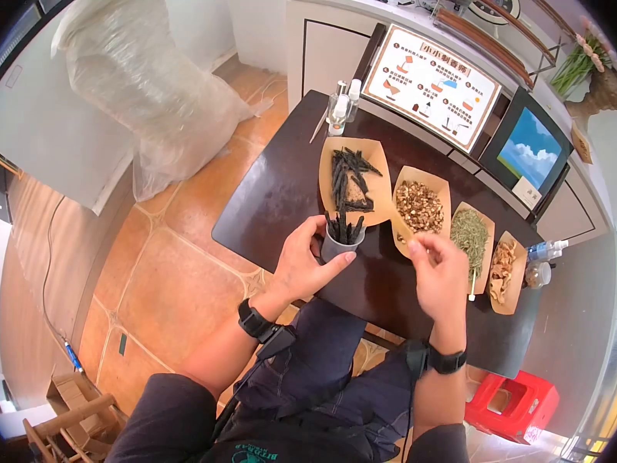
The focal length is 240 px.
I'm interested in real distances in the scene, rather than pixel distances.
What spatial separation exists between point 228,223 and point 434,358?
38.3 cm

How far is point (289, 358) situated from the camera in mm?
408

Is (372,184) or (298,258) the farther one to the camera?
(372,184)

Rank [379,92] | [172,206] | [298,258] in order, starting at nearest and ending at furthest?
1. [298,258]
2. [379,92]
3. [172,206]

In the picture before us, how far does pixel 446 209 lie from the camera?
39.1cm

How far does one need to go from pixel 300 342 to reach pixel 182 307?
2.505 feet

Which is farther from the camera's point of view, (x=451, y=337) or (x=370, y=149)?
(x=370, y=149)

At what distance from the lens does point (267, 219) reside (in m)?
0.398

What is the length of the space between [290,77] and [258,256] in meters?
0.610

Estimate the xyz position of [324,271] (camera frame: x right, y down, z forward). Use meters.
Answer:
(0.021, 0.054, 0.314)

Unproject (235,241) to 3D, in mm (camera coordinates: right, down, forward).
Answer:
(-124, 16, 389)

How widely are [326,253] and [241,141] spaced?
3.043 ft

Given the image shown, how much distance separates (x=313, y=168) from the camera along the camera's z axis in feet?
1.388

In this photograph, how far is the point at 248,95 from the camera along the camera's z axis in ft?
3.787

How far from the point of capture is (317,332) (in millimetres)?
429

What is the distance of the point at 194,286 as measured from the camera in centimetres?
95.7

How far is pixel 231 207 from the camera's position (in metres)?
0.400

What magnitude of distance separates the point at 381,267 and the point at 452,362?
26.5 centimetres

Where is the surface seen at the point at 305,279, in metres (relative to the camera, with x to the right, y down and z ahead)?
(-0.004, 0.065, 0.314)

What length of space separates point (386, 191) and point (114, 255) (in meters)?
1.267

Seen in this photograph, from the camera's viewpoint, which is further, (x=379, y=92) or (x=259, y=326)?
(x=379, y=92)

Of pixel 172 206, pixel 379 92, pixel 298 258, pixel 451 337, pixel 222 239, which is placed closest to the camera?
pixel 451 337

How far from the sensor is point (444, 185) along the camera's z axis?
0.395m
